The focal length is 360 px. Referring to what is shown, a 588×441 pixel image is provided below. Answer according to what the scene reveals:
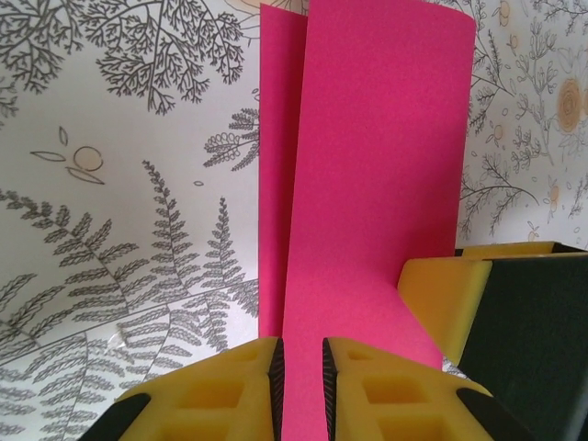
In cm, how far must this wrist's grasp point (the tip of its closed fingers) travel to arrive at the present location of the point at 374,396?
2.6

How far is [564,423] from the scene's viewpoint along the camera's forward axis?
0.322ft

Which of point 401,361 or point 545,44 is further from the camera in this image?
point 545,44

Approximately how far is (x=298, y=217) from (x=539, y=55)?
0.216m

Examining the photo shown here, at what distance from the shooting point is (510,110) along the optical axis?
0.222m

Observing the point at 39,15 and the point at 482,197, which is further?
the point at 482,197

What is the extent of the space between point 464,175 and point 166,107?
16.5cm

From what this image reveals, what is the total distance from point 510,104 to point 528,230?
93 millimetres

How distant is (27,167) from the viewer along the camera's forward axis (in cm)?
9.7

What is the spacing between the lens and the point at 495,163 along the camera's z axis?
221 mm

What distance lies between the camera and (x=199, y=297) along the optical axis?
0.129 metres

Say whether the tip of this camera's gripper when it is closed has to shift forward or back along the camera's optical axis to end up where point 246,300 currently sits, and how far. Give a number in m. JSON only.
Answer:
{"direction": "forward", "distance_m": 0.045}

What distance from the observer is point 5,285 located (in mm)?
98

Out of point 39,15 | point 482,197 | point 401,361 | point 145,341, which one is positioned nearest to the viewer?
point 401,361

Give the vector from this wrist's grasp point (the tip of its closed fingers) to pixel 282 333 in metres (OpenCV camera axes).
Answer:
(-0.008, 0.010, 0.047)

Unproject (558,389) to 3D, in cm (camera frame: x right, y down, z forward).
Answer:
(7.3, 4.7, 9.9)

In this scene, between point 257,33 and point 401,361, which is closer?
point 401,361

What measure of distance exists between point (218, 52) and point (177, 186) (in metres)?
0.048

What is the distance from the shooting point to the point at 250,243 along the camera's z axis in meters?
0.137

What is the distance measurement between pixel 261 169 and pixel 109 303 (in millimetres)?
68

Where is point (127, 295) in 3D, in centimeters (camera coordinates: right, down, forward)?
(-5.5, 2.4, 11.5)

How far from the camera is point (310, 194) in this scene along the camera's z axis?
0.135 meters

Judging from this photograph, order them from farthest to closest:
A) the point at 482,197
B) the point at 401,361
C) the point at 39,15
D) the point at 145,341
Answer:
the point at 482,197 → the point at 145,341 → the point at 39,15 → the point at 401,361

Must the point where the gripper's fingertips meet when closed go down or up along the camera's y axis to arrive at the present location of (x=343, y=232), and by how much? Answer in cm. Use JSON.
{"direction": "up", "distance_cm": 3.0}

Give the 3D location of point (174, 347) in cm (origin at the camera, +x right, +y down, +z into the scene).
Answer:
(-4.3, 4.5, 12.6)

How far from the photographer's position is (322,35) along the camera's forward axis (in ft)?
0.420

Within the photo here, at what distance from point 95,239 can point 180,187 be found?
0.100 ft
